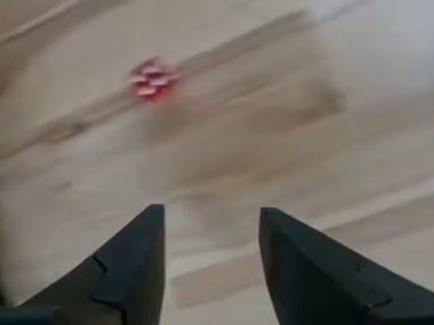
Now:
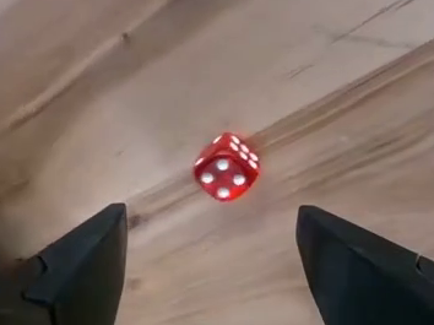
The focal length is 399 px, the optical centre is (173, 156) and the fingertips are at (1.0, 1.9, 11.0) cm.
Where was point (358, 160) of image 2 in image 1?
[239, 91]
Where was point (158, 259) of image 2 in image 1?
[90, 163]
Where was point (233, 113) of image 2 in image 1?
[163, 48]
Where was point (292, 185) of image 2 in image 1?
[197, 105]
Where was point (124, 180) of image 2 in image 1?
[78, 93]
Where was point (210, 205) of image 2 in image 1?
[139, 116]
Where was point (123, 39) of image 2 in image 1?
out of view
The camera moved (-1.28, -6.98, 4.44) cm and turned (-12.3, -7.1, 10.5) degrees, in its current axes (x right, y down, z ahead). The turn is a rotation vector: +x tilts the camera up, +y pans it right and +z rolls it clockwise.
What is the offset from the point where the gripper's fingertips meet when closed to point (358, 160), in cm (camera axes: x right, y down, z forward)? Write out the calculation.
In image 1: (239, 91)
Lens distortion: small
Without the rotation = (239, 91) rotated by (12.3, 7.1, -10.5) degrees = (274, -22)
Disparity in y = -22 - 160 = -182 px
Pixels from centre = -22 - 156 = -178 px
Depth = (focal length · move down - pixels from centre · move ahead) / disparity = (399 · (-6.98) - (-178) · 4.44) / (-182) = (-2785.02 - (-790.32)) / (-182) = -1994.7 / (-182) = 11.0 cm
Right of the camera = (x - centre x) · depth / focal length = (358 - 173) · 11.0 / 399 = 5.1 cm
Down from the camera = (y - centre y) · depth / focal length = (160 - 156) · 11.0 / 399 = 0.1 cm
Offset = (right, down, depth) - fingertips = (5.1, 0.1, 11.0) - (1.0, 1.9, 11.0) = (4.1, -1.8, 0.0) cm
Would the fingertips close on that exact spot? maybe
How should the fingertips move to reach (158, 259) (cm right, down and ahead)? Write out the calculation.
In image 1: (90, 163)
Lens distortion: small
Without the rotation = (90, 163) rotated by (12.3, 7.1, -10.5) degrees = (134, 88)
Disparity in y = 88 - 259 = -171 px
Pixels from centre = 88 - 156 = -68 px
Depth = (focal length · move down - pixels from centre · move ahead) / disparity = (399 · (-6.98) - (-68) · 4.44) / (-171) = (-2785.02 - (-301.92)) / (-171) = -2483.1 / (-171) = 14.5 cm
Right of the camera = (x - centre x) · depth / focal length = (158 - 173) · 14.5 / 399 = -0.5 cm
Down from the camera = (y - centre y) · depth / focal length = (259 - 156) · 14.5 / 399 = 3.7 cm
Offset = (right, down, depth) - fingertips = (-0.5, 3.7, 14.5) - (1.0, 1.9, 11.0) = (-1.5, 1.8, 3.5) cm
Would the fingertips close on that exact spot? no
